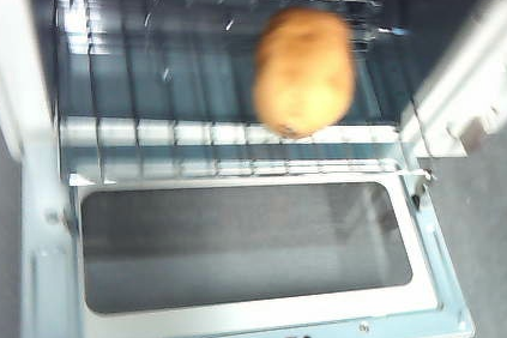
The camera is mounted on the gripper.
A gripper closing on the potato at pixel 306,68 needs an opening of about 63 mm.
